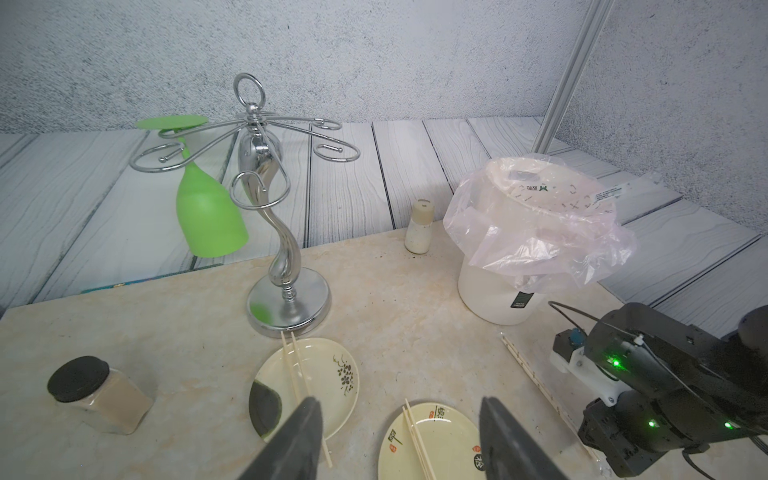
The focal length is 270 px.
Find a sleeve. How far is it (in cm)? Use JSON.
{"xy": [534, 375], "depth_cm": 44.5}
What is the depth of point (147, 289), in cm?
48.8
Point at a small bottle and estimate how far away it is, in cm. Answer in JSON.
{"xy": [419, 226], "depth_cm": 60.3}
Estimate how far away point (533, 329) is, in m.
0.52
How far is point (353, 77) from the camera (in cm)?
48.7
